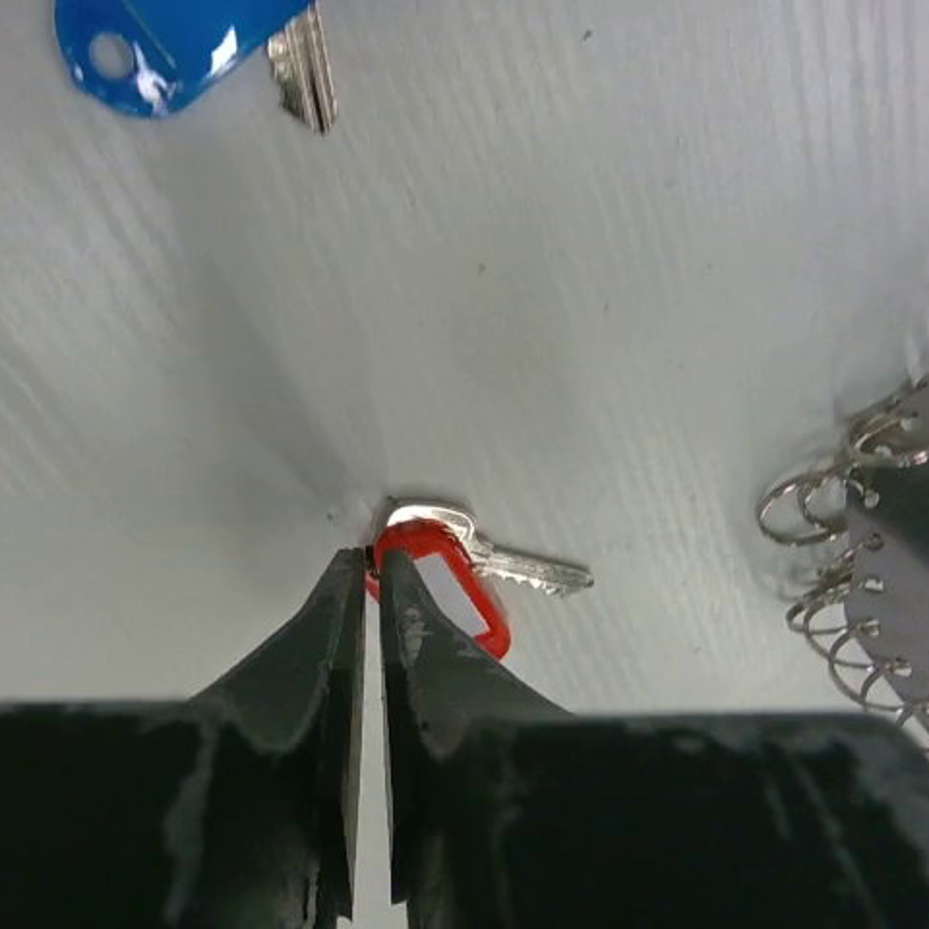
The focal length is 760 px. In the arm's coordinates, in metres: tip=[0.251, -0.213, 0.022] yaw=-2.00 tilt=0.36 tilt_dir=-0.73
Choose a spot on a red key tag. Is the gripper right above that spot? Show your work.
Red key tag: pixel (461, 595)
Where the gripper would land: (364, 529)
Gap right in the image ~ 0.021 m
Gap up in the image ~ -0.019 m
Image right, in the arm's axes = (cos(yaw), sin(yaw)) = (cos(-2.00), sin(-2.00)) = (-0.416, -0.909)
Image up, in the arm's axes = (-sin(yaw), cos(yaw)) = (0.909, -0.416)
Move = gap right * image right + gap up * image up = 0.021 * (-0.416, -0.909) + (-0.019) * (0.909, -0.416) = (-0.026, -0.011) m
Goal = tip + move = (0.251, -0.213) + (-0.026, -0.011) = (0.225, -0.224) m
Distance to move = sqrt((-0.026)**2 + (-0.011)**2) = 0.028 m
Lined up (within 0.02 m)? 0.028 >= 0.02, so no
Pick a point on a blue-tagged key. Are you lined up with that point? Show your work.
Blue-tagged key: pixel (148, 57)
Where the gripper would land: (364, 529)
Gap right in the image ~ -0.030 m
Gap up in the image ~ 0.087 m
Image right, in the arm's axes = (cos(yaw), sin(yaw)) = (cos(-2.00), sin(-2.00)) = (-0.416, -0.909)
Image up, in the arm's axes = (-sin(yaw), cos(yaw)) = (0.909, -0.416)
Move = gap right * image right + gap up * image up = -0.030 * (-0.416, -0.909) + 0.087 * (0.909, -0.416) = (0.092, -0.009) m
Goal = tip + move = (0.251, -0.213) + (0.092, -0.009) = (0.343, -0.222) m
Distance to move = sqrt(0.092**2 + (-0.009)**2) = 0.092 m
Lined up (within 0.02 m)? 0.092 >= 0.02, so no
